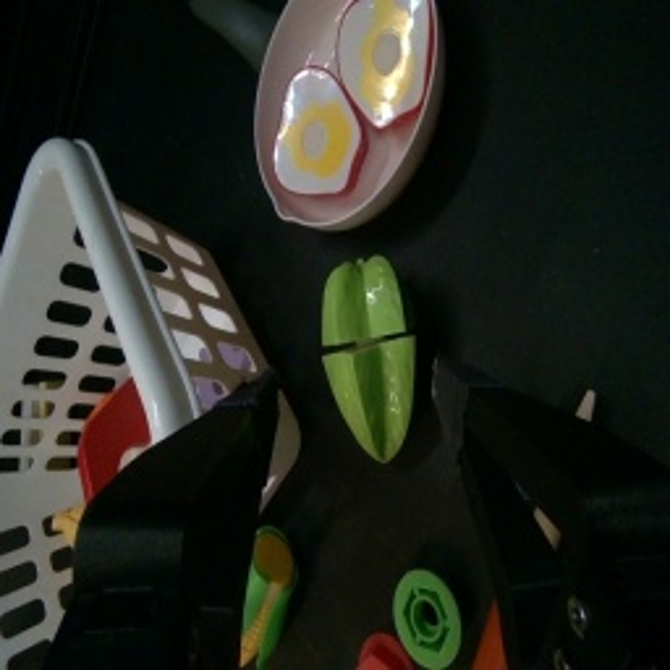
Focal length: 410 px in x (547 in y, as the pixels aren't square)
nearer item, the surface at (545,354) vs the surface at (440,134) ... the surface at (545,354)
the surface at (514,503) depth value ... 4.4 inches
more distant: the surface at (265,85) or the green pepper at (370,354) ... the surface at (265,85)
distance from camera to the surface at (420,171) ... 9.3 inches
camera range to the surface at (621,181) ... 7.0 inches
